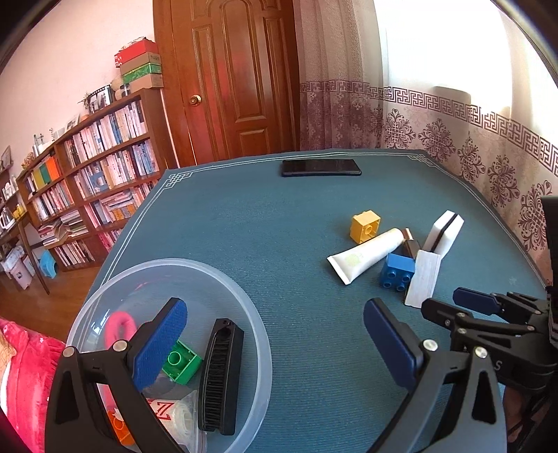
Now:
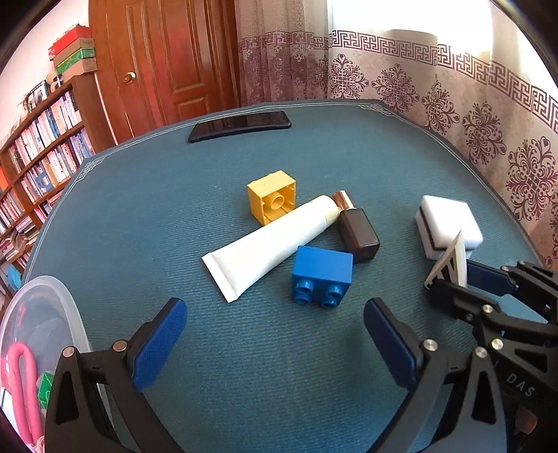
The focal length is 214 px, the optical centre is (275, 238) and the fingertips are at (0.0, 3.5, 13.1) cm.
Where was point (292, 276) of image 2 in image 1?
[382, 271]
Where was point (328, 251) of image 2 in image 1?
[404, 257]
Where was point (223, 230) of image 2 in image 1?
[333, 245]
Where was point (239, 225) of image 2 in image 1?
[342, 242]
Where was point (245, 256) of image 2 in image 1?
[355, 258]
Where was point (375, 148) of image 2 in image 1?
[423, 197]
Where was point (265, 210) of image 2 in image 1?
[362, 234]
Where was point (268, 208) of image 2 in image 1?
[363, 233]
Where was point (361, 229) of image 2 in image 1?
[417, 250]
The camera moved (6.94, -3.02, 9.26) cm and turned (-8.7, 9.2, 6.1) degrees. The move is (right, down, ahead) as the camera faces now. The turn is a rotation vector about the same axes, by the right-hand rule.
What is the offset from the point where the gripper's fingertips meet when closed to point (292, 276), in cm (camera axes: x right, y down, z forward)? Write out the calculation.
Same point in image 1: (382, 271)
Lens distortion: too large to triangulate
Depth by eye: about 10.9 cm
Right of the camera = (x - centre x) * depth / focal length = (292 - 275) * 10.9 / 214 = 0.9 cm
Down from the camera = (y - centre y) * depth / focal length = (276 - 238) * 10.9 / 214 = 1.9 cm
Offset = (right, down, depth) - fingertips = (0.9, 1.9, 10.9) - (0.0, 3.5, 13.1) = (0.9, -1.6, -2.2) cm
Would closing now pinch that exact spot? no
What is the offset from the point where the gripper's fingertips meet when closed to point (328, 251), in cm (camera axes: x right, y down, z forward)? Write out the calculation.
Same point in image 1: (404, 257)
Lens distortion: noticeable, but triangulation still works here
With the camera's turn undone = (404, 257) rotated by (8.7, -9.2, -6.1) degrees = (361, 213)
Shift in y = 213 - 251 = -38 px
Pixels from centre = 213 - 238 = -25 px
Depth = (focal length * move down - pixels from centre * move ahead) / shift = (214 * (-3.02) - (-25) * 9.26) / (-38) = (-646.28 - (-231.5)) / (-38) = -414.78 / (-38) = 10.9 cm
Right of the camera = (x - centre x) * depth / focal length = (328 - 275) * 10.9 / 214 = 2.7 cm
Down from the camera = (y - centre y) * depth / focal length = (251 - 238) * 10.9 / 214 = 0.7 cm
Offset = (right, down, depth) - fingertips = (2.7, 0.7, 10.9) - (0.0, 3.5, 13.1) = (2.7, -2.8, -2.2) cm
Would closing now pinch that exact spot? no
